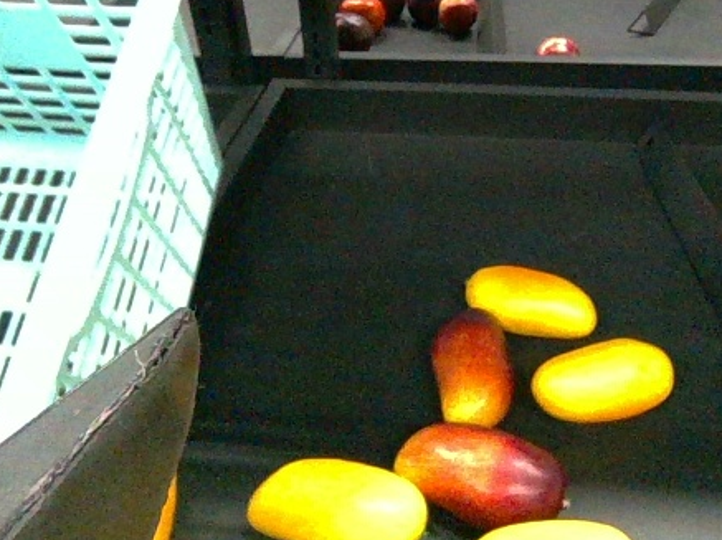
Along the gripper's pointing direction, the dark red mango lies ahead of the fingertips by 8.6 inches.
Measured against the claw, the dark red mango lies right.
